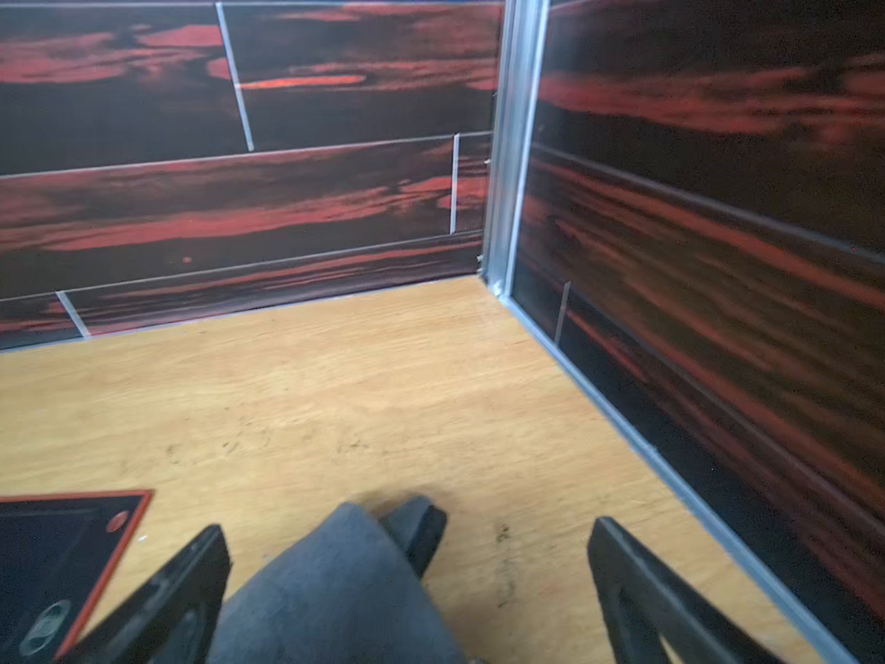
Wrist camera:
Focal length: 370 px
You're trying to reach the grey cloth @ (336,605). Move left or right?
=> left
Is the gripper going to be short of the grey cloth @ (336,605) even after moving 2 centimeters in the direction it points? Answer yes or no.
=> Yes.
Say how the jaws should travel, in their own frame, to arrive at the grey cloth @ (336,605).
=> Left 2.6 centimeters, down 8.5 centimeters and forward 3.3 centimeters.
